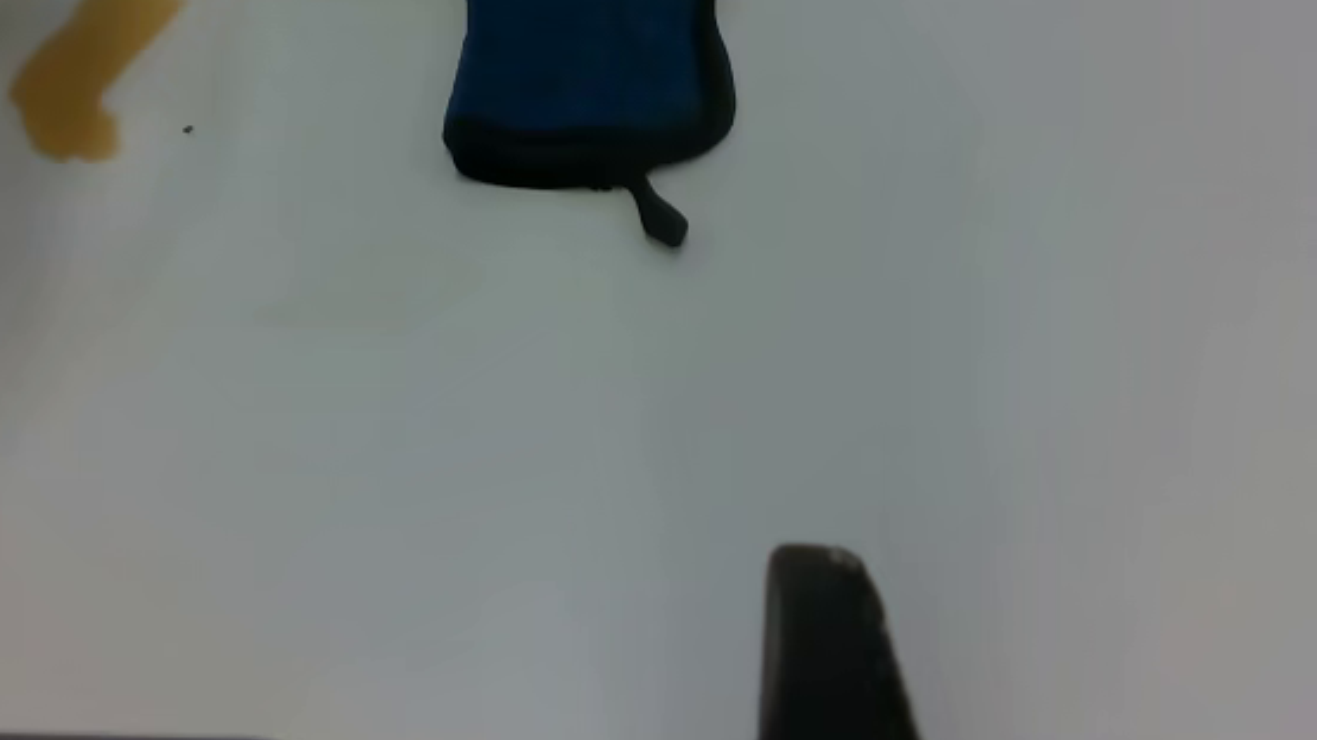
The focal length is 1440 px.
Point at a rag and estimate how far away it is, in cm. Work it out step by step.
Position in the image: (589, 62)
Edges: (458, 66), (733, 101)
Apparent size = sqrt((733 - 458)^2 + (101 - 66)^2) = 277 px
Actual size: about 11.3 cm
Distance = focal length * actual size / apparent size = 1440 * 11.3 / 277 = 58.7 cm
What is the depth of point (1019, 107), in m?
0.583
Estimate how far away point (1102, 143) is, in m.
0.571
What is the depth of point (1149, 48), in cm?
59.7
